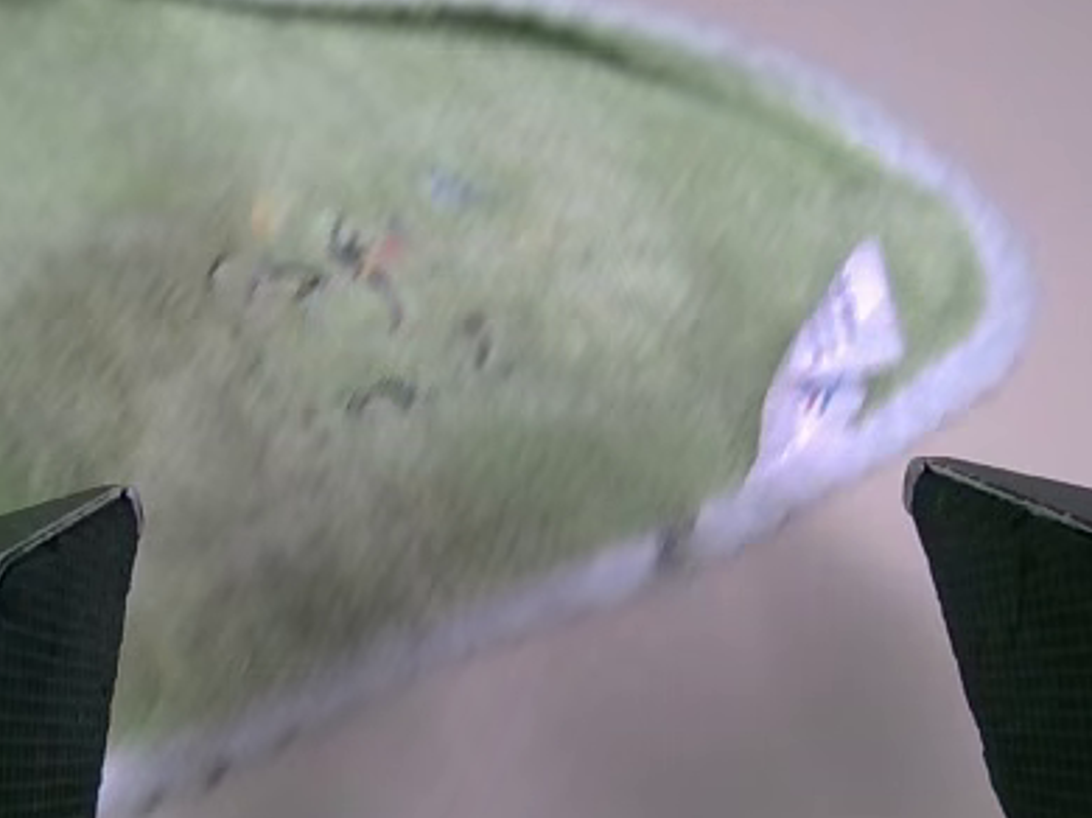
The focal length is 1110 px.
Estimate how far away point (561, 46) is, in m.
0.243
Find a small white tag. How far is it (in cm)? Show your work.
Location: (827, 359)
Edge pixels: (793, 344), (866, 391)
Size in pixels = √((866 − 793)² + (391 − 344)²) = 87 px
Physical size ≈ 1.5 cm
Depth = focal length × physical size / size in pixels = 1110 × 1.5 / 87 = 19.1 cm
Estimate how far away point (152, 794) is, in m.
0.132
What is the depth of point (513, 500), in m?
0.165
